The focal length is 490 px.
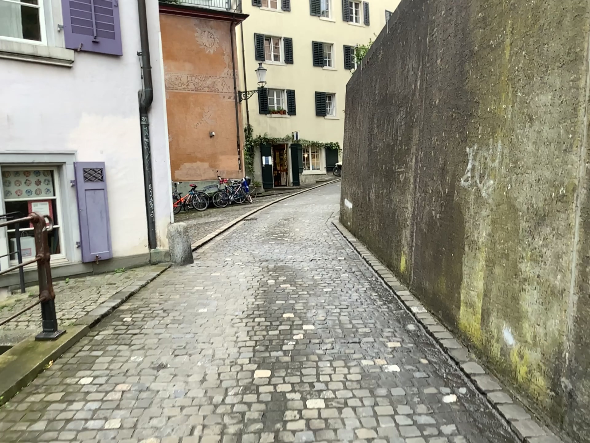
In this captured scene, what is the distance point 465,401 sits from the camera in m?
2.78

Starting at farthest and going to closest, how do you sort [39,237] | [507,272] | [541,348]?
[39,237], [507,272], [541,348]

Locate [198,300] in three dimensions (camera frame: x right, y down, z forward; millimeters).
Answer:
(-926, 788, 4973)

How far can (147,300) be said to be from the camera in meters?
4.98

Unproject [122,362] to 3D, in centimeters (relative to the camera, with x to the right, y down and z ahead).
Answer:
(-118, 99, 347)

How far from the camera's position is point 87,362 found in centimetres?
348

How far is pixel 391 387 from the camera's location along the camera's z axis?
9.86ft

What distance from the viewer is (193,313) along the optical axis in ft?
14.9

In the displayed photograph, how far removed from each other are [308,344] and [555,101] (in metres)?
2.33

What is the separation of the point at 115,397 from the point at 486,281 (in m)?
2.41

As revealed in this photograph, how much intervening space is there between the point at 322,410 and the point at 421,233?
2259mm

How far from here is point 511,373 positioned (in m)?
2.79

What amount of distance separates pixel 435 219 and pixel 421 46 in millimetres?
1851

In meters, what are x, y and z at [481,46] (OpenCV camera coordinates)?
(1.32, -1.21, 3.40)

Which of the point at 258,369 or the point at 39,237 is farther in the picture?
the point at 39,237

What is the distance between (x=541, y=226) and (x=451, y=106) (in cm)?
168

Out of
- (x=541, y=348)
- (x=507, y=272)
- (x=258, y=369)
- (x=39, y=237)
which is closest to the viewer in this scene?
(x=541, y=348)

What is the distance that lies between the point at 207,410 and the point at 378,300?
7.98ft

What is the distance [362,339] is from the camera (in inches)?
151

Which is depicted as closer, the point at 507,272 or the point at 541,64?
the point at 541,64

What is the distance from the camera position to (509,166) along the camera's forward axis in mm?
2904

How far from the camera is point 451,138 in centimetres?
389

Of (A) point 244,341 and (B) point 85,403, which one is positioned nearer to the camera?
(B) point 85,403
